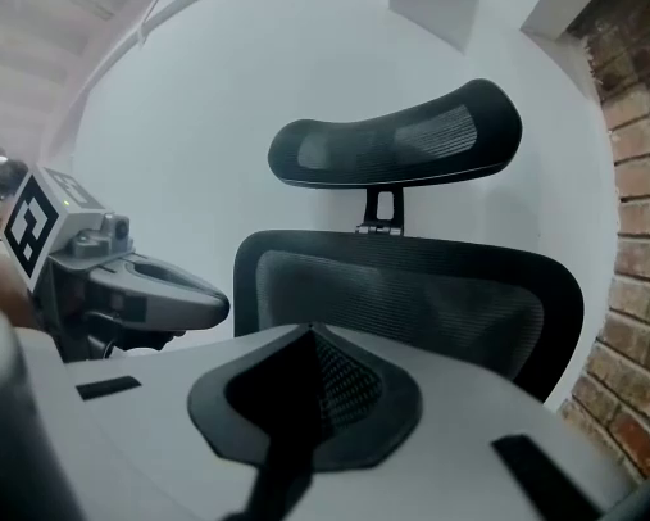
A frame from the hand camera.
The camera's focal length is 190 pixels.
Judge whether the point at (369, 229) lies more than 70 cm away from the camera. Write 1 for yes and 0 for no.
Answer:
0
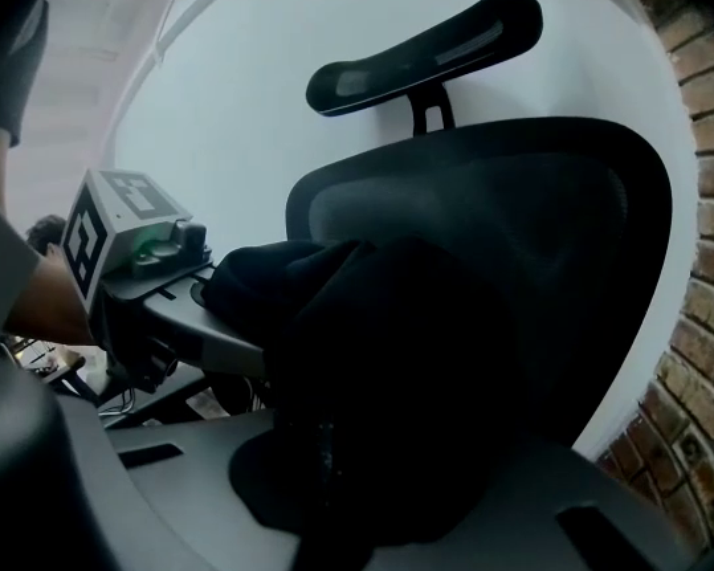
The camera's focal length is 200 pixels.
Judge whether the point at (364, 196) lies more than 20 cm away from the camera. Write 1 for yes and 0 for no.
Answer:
1
